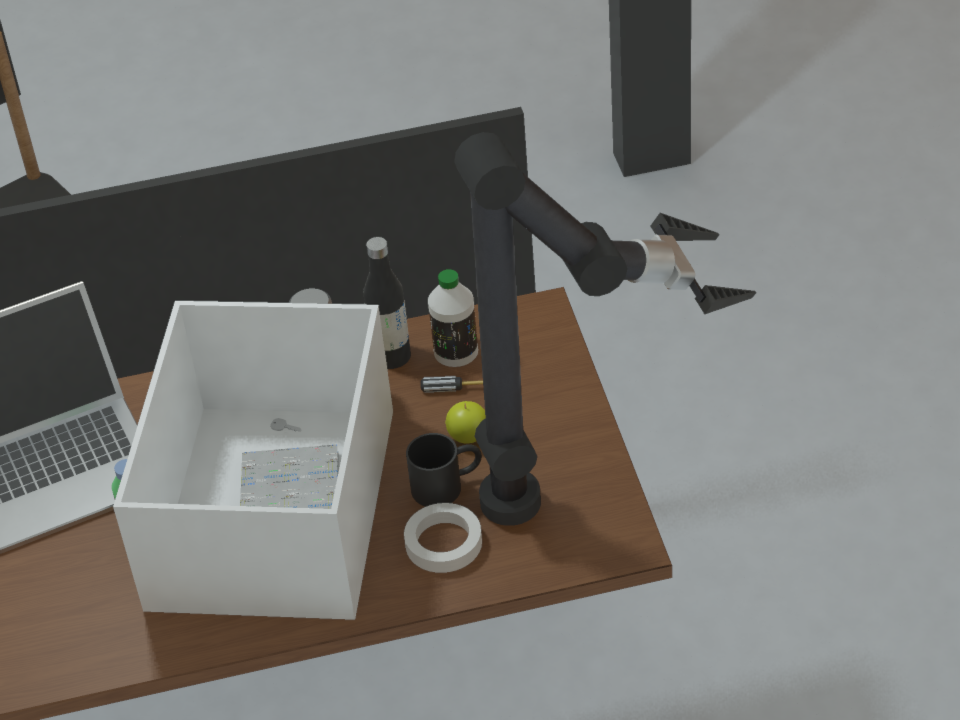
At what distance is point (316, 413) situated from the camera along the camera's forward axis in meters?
3.16

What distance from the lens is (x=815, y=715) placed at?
3.81 meters

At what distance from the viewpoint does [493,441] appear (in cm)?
288.7

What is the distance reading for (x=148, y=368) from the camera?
3.63 m

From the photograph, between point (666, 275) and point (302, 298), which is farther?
point (302, 298)

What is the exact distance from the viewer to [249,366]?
10.205ft

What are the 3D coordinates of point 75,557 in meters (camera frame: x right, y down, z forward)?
(-0.580, 0.283, 2.993)

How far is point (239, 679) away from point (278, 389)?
39.60 inches

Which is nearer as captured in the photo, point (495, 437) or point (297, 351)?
point (495, 437)

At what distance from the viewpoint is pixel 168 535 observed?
2.79 m

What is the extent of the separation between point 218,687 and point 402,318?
1103mm

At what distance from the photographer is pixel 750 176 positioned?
4.91 meters

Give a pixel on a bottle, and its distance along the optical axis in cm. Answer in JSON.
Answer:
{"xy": [452, 321], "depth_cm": 315.2}

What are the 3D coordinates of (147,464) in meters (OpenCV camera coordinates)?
(-0.460, 0.145, 2.886)

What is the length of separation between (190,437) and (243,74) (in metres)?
2.39

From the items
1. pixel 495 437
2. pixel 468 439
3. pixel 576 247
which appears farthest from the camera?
pixel 468 439

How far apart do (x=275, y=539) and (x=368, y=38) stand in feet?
9.36

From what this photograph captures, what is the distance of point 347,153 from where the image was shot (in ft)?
11.18
